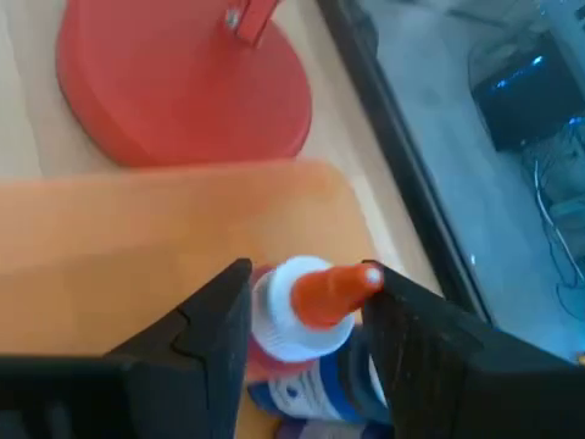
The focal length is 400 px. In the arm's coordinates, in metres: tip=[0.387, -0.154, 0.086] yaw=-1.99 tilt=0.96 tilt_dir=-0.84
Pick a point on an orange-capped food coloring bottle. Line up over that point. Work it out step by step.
Orange-capped food coloring bottle: at (311, 293)
Going straight down, the gripper lands at: (306, 286)
Offset right in the image ≈ -0.005 m
Offset up in the image ≈ -0.006 m
Image right, in the arm's axes = (cos(yaw), sin(yaw)) = (cos(-1.99), sin(-1.99)) = (-0.407, -0.913)
Image up, in the arm's axes = (-sin(yaw), cos(yaw)) = (0.913, -0.407)
Move = offset right * image right + offset up * image up = -0.005 * (-0.407, -0.913) + (-0.006) * (0.913, -0.407) = (-0.003, 0.007) m
Goal = tip + move = (0.387, -0.154) + (-0.003, 0.007) = (0.384, -0.147) m
Length of the move = sqrt((-0.003)^2 + 0.007^2) = 0.008 m
Lined up before the move (within 0.02 m)? 0.008 < 0.02, so yes
